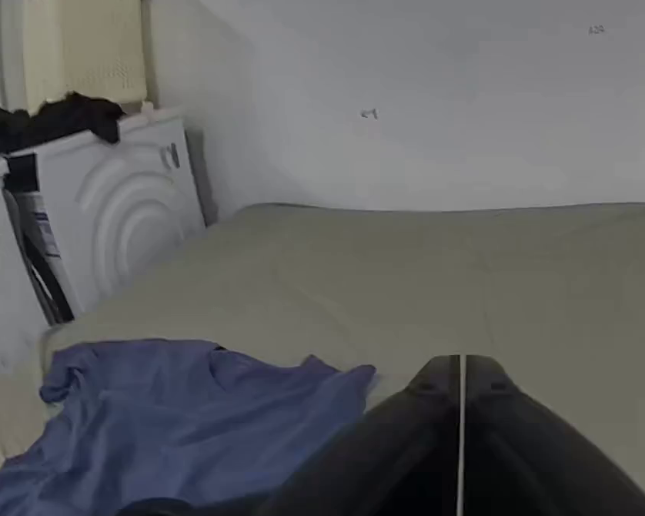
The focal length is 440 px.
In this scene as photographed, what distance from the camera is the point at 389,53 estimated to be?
43.00 inches

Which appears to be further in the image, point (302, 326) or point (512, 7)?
point (512, 7)

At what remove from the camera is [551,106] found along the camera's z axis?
0.964 m

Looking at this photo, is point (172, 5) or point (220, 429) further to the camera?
point (172, 5)

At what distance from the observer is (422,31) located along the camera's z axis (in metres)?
1.027

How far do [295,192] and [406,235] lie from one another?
1.659 ft

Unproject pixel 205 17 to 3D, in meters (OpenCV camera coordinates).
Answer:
(-0.436, -0.750, 1.290)

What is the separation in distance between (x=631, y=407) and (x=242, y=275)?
2.475ft

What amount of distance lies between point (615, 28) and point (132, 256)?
1.410m

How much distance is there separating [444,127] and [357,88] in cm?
27.4

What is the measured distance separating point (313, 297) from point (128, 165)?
0.684 metres

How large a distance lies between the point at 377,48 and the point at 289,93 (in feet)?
1.014

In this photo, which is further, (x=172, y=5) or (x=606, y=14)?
(x=172, y=5)

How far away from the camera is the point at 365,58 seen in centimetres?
112.8

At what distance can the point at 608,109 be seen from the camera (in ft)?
2.956

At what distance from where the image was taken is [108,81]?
1240 millimetres

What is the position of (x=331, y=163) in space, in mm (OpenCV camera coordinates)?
(22, -280, 1300)

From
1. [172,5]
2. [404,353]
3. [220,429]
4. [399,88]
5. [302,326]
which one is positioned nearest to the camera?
[220,429]

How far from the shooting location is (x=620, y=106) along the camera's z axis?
883 millimetres

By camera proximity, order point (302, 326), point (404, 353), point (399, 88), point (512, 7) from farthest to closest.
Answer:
point (399, 88)
point (512, 7)
point (302, 326)
point (404, 353)

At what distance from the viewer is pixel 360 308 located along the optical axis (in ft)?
2.430

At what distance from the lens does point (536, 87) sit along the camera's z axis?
96.0 centimetres

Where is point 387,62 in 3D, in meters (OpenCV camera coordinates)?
(0.159, -0.530, 1.104)
